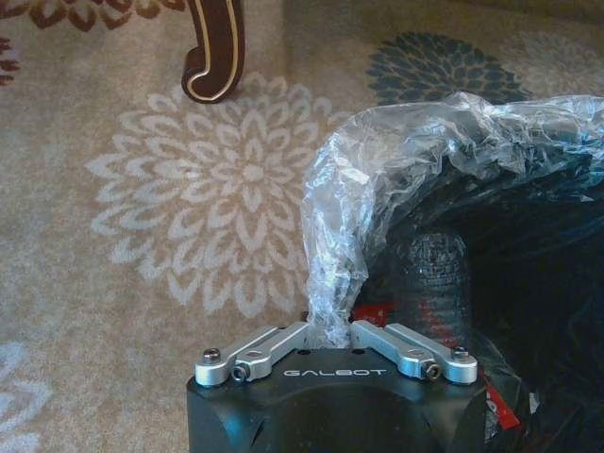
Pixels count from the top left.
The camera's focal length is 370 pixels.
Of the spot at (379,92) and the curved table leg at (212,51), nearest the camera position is the curved table leg at (212,51).
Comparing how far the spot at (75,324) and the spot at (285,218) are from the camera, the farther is the spot at (285,218).
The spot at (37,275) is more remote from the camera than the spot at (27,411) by 2.5 in.
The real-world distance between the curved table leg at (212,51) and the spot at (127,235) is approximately 11.5 in.
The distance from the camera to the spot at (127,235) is 19.3 in.
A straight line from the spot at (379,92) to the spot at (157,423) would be 25.7 in long.
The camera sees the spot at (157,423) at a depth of 15.6 in.
